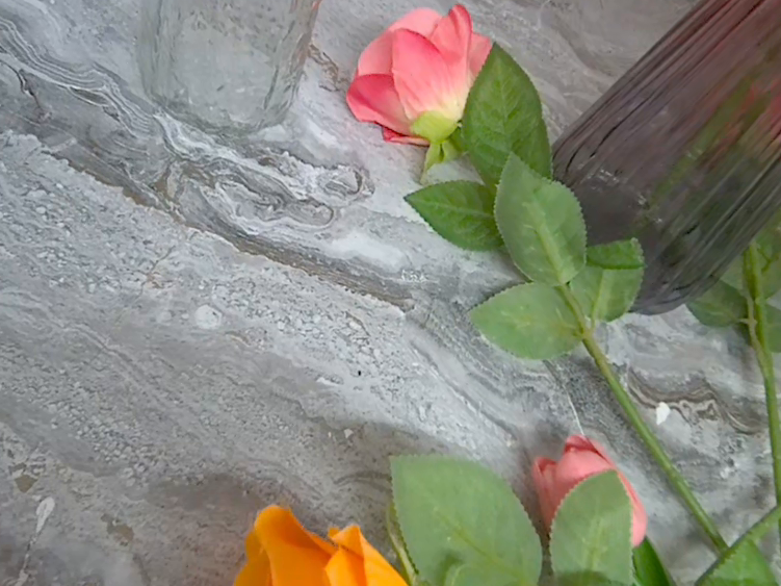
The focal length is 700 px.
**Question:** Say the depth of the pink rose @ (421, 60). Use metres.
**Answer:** about 0.326 m

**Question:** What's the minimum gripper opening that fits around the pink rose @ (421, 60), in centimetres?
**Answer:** about 5.2 cm

